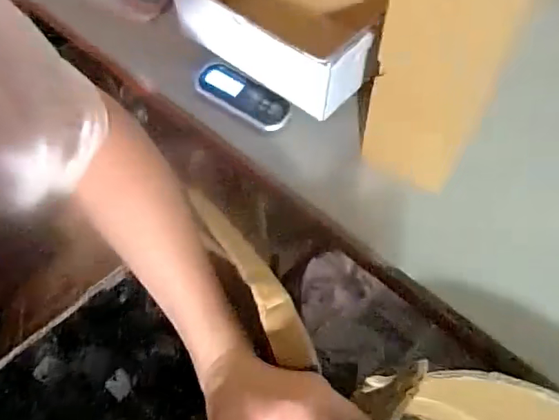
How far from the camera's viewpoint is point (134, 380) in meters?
0.681

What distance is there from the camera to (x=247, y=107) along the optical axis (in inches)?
24.64

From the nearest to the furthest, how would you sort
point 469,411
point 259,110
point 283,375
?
point 283,375 → point 469,411 → point 259,110

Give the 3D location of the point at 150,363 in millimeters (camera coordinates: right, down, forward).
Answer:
(-184, 217, 692)

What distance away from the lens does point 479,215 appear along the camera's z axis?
52.9 centimetres

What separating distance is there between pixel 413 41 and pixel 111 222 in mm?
322

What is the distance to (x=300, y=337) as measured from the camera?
15.22 inches

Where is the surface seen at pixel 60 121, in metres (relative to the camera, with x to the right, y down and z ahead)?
(-0.147, -0.059, 0.328)

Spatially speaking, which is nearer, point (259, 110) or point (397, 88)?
point (397, 88)

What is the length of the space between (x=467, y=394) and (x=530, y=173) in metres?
0.237

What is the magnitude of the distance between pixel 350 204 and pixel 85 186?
303mm

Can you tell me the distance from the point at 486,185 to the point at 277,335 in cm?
29.8

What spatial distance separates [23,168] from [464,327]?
16.69 inches

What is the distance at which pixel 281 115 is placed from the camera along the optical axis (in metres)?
0.616

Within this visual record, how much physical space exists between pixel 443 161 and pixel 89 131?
36.5 centimetres

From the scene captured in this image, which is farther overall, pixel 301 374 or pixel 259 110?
pixel 259 110

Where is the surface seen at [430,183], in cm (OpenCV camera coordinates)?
(17.1, -3.0, 55.1)

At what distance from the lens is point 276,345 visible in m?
0.379

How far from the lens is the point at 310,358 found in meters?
0.382

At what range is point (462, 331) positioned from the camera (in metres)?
0.498

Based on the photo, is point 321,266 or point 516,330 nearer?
point 516,330

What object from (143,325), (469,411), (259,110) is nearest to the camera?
(469,411)

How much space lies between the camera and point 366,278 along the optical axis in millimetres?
1050
